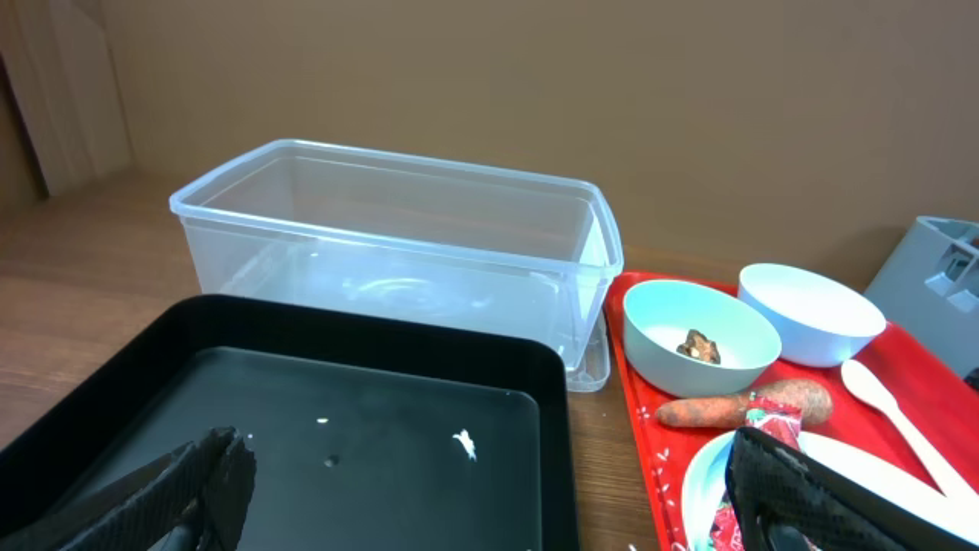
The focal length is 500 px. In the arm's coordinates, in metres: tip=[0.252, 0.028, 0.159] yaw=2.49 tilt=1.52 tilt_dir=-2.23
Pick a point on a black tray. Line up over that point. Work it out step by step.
Black tray: at (308, 414)
Where the gripper would land: below the image
Gap right in the image ≈ -0.096 m
Gap up in the image ≈ 0.167 m
Image right, in the arm's axes = (cos(yaw), sin(yaw)) = (cos(2.49), sin(2.49)) = (-0.795, 0.606)
Image up, in the arm's axes = (-sin(yaw), cos(yaw)) = (-0.606, -0.795)
Move = gap right × image right + gap up × image up = -0.096 × (-0.795, 0.606) + 0.167 × (-0.606, -0.795) = (-0.025, -0.191) m
Target = tip + move = (0.252, 0.028) + (-0.025, -0.191) = (0.227, -0.163) m
Distance to move = √((-0.025)² + (-0.191)²) = 0.193 m
Lined up to begin with (within 0.02 m)? 0.193 ≥ 0.02, so no
